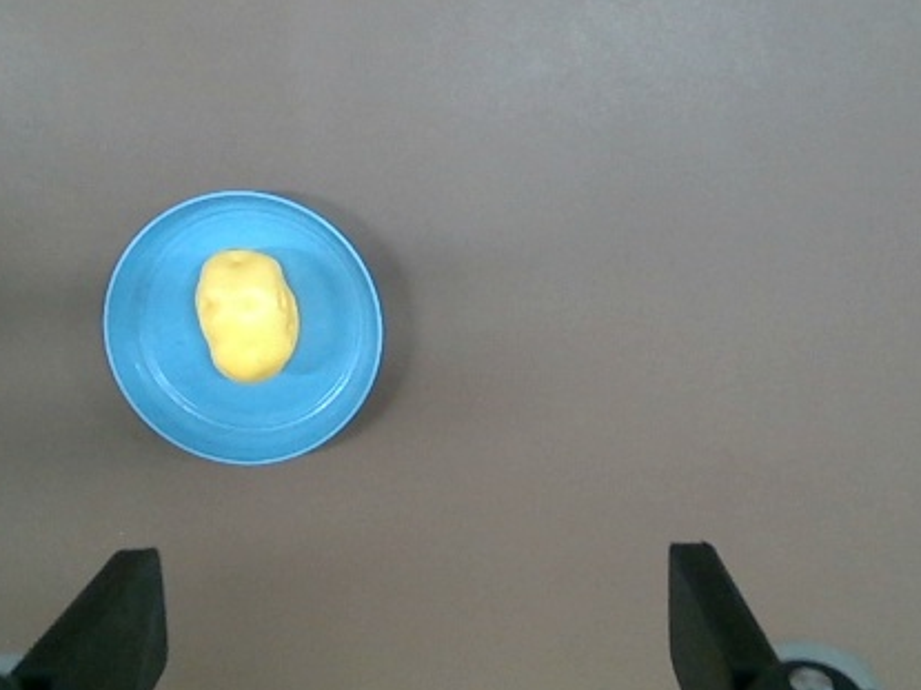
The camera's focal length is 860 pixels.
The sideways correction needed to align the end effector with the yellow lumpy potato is 0.136 m left.
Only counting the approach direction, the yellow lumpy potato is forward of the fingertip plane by 0.414 m.
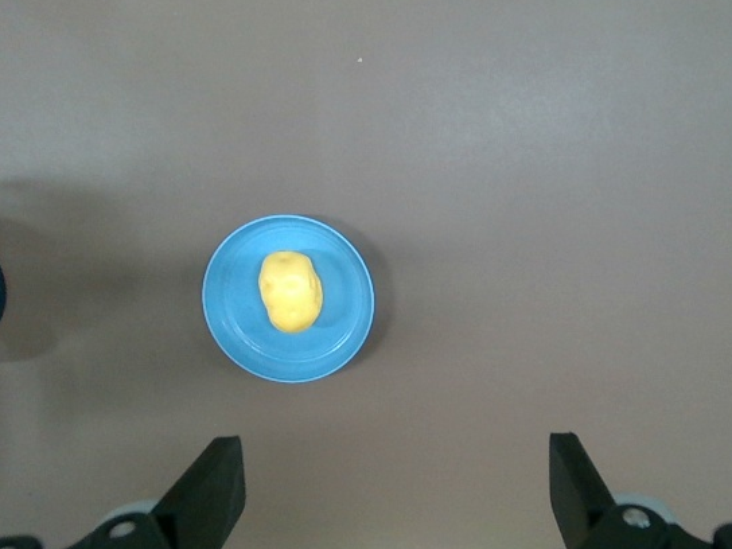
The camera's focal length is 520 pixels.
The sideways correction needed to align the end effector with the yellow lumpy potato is 0.138 m left.
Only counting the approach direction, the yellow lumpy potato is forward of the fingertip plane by 0.405 m.
